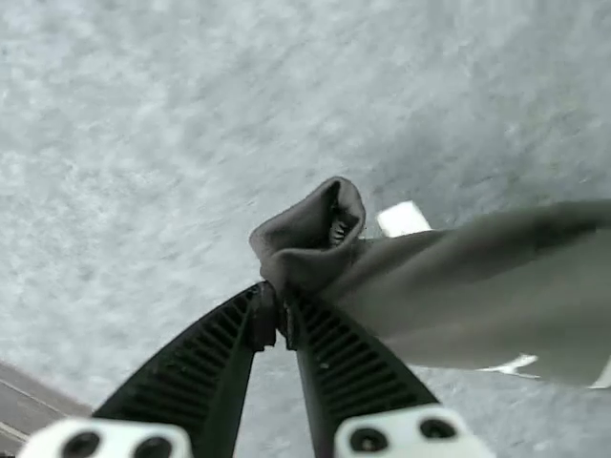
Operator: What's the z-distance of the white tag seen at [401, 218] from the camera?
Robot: 18.8 centimeters
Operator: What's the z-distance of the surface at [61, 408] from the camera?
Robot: 23.4 centimeters
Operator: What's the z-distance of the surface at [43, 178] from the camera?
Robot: 18.8 centimeters
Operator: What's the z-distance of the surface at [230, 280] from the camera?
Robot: 20.2 centimeters
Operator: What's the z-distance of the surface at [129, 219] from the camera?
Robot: 19.4 centimeters
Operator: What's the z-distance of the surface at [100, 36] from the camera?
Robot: 16.6 centimeters
